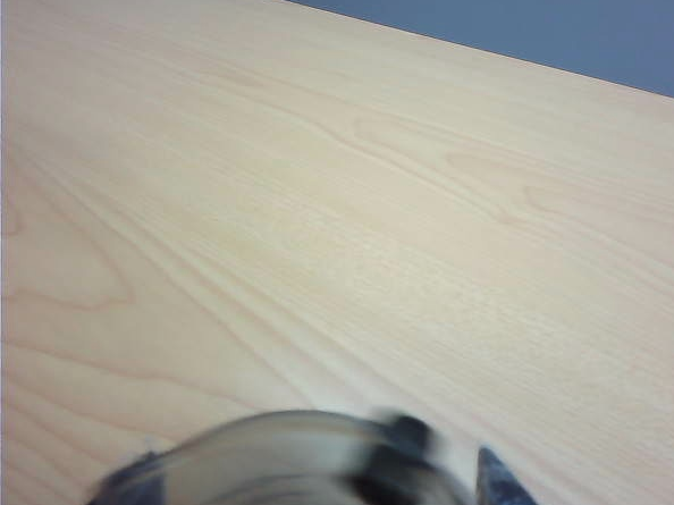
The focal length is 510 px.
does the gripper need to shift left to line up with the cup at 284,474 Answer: yep
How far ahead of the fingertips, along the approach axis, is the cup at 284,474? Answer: Along the gripper's pointing direction, the cup at 284,474 lies ahead of the fingertips by 0.026 m.
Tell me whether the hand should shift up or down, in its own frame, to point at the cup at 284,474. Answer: To aim directly at the cup at 284,474, the end effector must shift, in its own frame, down.
